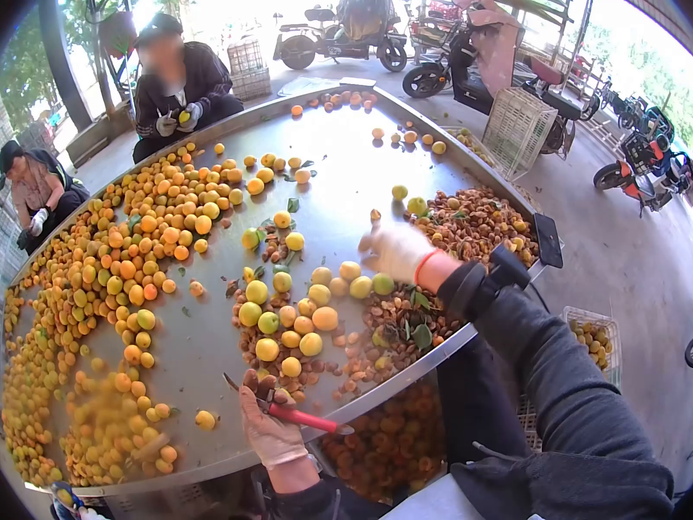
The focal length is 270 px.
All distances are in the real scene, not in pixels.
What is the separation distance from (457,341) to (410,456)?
32.8 centimetres

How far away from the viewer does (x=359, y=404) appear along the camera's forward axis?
37.9 centimetres

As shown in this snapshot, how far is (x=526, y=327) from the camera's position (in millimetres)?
267

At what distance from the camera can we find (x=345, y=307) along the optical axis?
1.806ft

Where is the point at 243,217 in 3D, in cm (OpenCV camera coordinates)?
(-28.0, -11.6, 68.0)

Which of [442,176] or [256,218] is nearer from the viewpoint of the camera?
[256,218]

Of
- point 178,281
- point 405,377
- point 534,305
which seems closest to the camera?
point 534,305

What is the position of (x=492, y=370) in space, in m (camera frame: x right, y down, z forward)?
(0.288, 0.217, 0.436)

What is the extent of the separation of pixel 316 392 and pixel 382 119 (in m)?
0.958

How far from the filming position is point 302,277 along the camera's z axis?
59.6 centimetres

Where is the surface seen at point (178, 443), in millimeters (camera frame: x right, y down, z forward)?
(-347, 373, 365)

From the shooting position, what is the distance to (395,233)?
41.4cm

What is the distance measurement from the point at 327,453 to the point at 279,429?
0.325 metres

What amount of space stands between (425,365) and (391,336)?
3.66 inches

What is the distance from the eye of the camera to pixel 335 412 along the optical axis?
37.0cm

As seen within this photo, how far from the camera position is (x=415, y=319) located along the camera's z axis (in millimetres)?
492

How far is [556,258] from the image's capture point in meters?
0.546

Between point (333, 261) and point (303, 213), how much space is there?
0.169m

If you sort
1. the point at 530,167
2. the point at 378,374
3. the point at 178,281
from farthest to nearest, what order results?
the point at 530,167
the point at 178,281
the point at 378,374

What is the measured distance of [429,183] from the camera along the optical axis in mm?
728

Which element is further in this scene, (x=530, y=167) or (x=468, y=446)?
(x=530, y=167)

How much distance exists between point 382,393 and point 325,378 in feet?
0.376

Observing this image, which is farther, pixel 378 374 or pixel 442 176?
pixel 442 176
